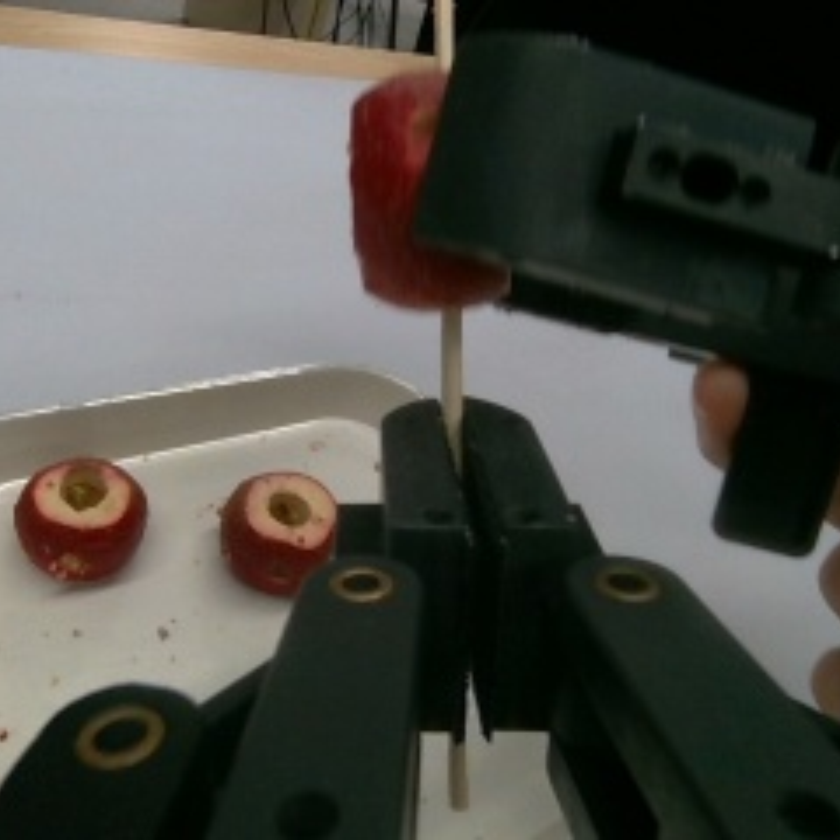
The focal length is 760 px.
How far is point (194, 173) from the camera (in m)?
0.324
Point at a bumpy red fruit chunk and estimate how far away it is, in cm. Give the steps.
Location: (418, 278)
Edge pixels: (376, 86), (443, 307)
Apparent span = √((443 - 376)² + (307 - 86)²) = 231 px
Actual span ≈ 2.9 cm
Depth = focal length · actual span / apparent span = 760 · 2.9 / 231 = 9.5 cm
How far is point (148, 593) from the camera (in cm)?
18.3
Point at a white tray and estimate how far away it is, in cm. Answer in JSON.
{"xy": [19, 642], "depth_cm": 16.6}
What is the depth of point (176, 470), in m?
0.211
